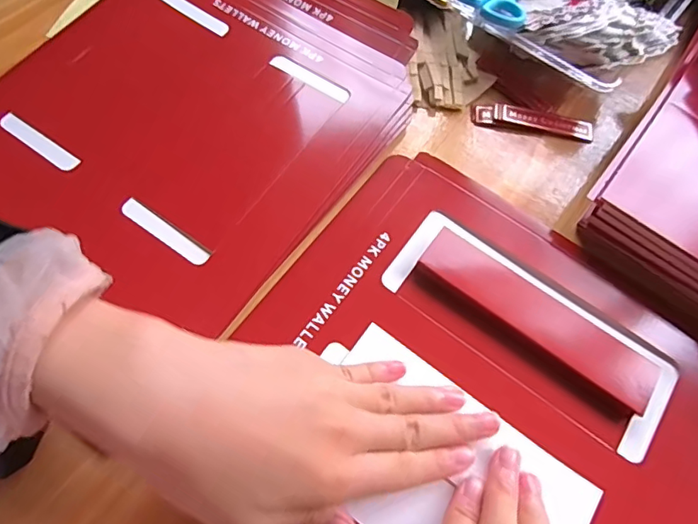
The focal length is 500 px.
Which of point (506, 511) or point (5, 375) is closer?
point (5, 375)

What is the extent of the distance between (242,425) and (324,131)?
7.16 inches

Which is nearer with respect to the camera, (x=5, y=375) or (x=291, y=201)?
(x=5, y=375)

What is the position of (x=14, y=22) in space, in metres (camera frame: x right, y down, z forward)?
(-0.227, -0.162, 0.312)

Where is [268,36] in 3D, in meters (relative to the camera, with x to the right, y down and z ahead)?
(-0.055, -0.153, 0.326)

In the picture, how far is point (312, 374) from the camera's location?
21.0cm

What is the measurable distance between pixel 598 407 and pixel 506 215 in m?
0.109

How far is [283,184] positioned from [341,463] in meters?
0.148

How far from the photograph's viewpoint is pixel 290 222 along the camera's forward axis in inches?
10.70

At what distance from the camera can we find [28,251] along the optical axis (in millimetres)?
170

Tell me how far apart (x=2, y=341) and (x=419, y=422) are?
0.167m

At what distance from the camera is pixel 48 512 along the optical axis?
0.211 meters

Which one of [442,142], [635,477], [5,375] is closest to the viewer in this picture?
[5,375]

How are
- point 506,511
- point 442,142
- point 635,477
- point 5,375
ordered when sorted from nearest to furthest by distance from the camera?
point 5,375
point 506,511
point 635,477
point 442,142

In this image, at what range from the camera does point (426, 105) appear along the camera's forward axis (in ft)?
1.060

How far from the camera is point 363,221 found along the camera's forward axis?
0.932 ft

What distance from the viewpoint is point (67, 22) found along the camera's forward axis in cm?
31.7

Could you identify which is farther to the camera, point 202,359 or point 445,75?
point 445,75

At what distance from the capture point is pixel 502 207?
0.302 meters

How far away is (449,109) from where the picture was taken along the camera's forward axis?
32.4 centimetres

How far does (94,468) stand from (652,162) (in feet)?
1.184

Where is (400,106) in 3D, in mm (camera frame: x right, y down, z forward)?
(31, -98, 310)

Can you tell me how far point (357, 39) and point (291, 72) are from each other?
5.7 centimetres
